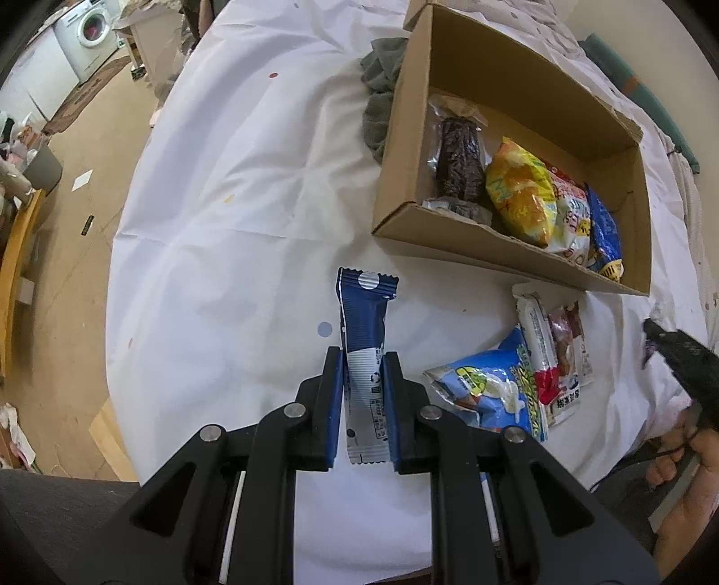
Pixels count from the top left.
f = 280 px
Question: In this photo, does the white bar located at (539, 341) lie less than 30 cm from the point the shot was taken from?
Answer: yes

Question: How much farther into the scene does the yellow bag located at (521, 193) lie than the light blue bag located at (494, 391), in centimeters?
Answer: 3.2 cm

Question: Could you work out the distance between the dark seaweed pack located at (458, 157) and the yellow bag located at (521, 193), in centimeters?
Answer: 6.8 cm

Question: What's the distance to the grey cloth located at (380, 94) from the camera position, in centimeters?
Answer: 23.5 cm

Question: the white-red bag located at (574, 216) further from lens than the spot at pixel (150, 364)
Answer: yes

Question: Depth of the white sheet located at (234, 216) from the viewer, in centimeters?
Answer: 19.4 cm

